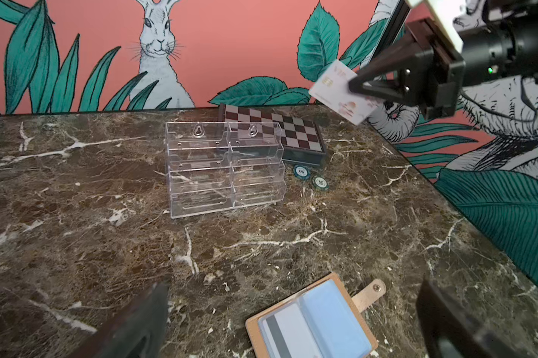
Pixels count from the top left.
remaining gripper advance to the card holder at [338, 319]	15.6 centimeters
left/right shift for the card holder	right by 7.2 centimeters
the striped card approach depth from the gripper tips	12.4 centimeters
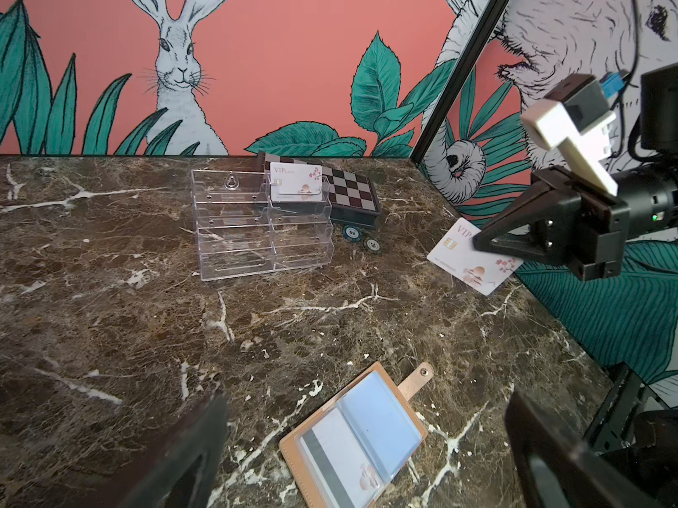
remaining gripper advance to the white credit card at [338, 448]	12.8 centimeters
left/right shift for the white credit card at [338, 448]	left by 2.4 centimeters
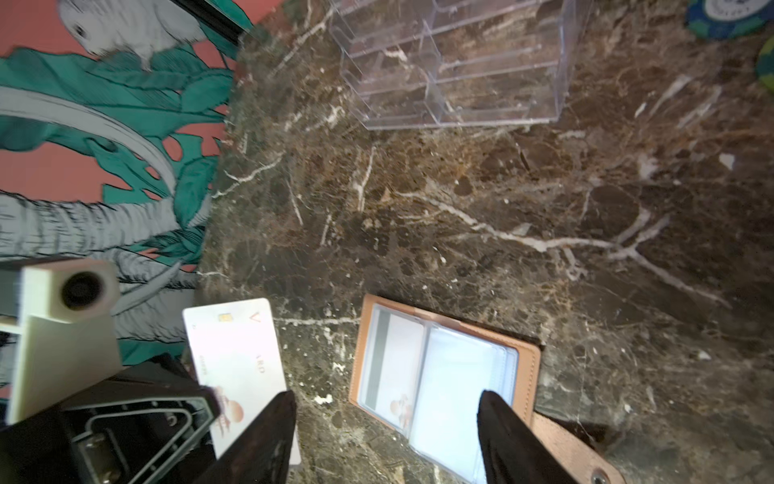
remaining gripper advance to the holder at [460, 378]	8.2 centimeters
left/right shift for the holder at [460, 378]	right by 6.0 centimeters
